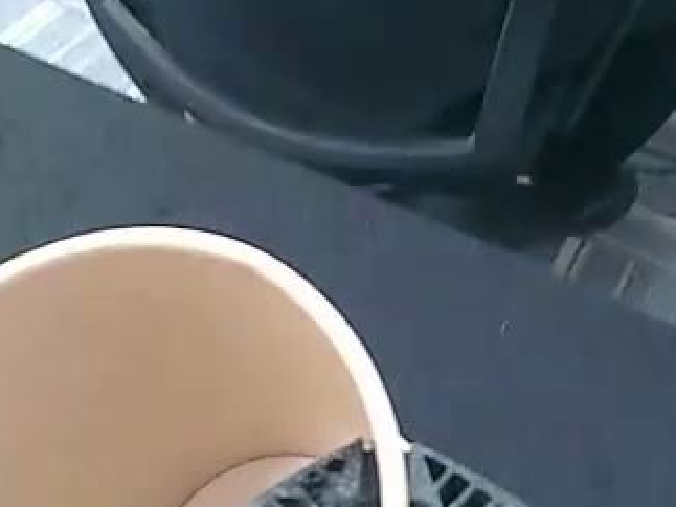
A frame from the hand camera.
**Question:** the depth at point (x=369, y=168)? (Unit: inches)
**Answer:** 29.1

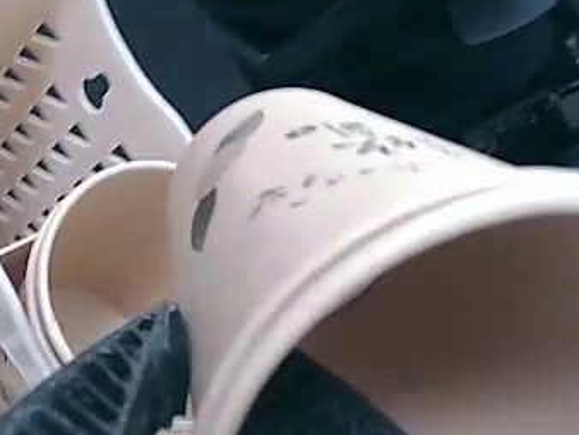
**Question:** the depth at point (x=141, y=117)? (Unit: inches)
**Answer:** 10.4

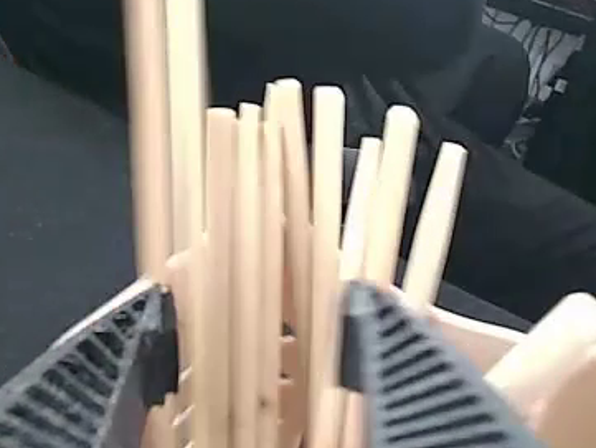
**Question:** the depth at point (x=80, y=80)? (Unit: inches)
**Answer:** 19.6

